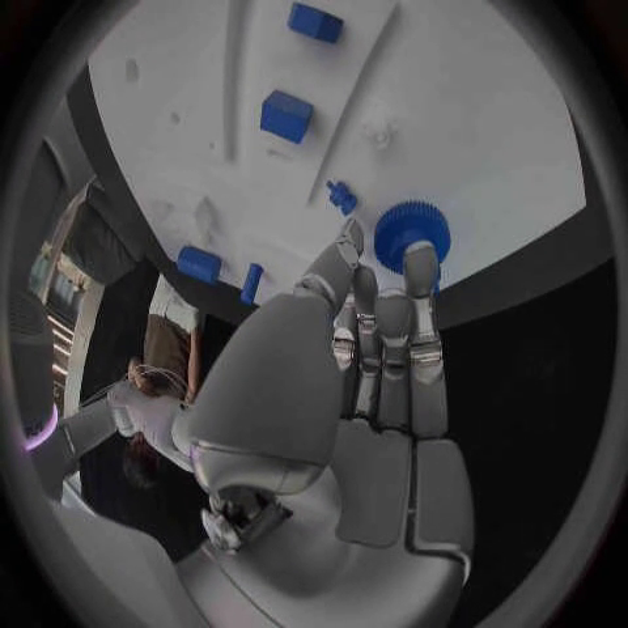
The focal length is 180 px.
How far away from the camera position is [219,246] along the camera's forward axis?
20.3cm

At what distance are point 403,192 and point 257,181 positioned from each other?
105mm

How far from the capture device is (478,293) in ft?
0.534

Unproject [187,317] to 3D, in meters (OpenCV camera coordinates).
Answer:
(-0.618, 0.010, 0.722)

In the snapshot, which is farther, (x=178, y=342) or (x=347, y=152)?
(x=178, y=342)

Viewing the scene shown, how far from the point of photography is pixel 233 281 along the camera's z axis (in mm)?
280

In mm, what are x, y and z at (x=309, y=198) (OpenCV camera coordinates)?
(-6, -69, 121)

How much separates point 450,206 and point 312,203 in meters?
0.101

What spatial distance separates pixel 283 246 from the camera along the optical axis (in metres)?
0.177

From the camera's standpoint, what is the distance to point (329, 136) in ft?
0.258

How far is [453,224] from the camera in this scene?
10.4 centimetres

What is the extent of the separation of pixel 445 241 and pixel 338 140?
0.090m

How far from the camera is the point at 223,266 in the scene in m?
0.241

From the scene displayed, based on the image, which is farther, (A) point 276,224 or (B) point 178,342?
(B) point 178,342

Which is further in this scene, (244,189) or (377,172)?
(244,189)

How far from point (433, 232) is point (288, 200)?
10.7 centimetres

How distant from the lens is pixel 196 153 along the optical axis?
0.313 feet

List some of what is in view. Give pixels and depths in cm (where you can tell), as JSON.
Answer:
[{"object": "blue gear", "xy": [412, 234], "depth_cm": 10.7}, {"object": "board", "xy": [497, 118]}, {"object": "small blue peg", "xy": [340, 196], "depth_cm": 10.5}]
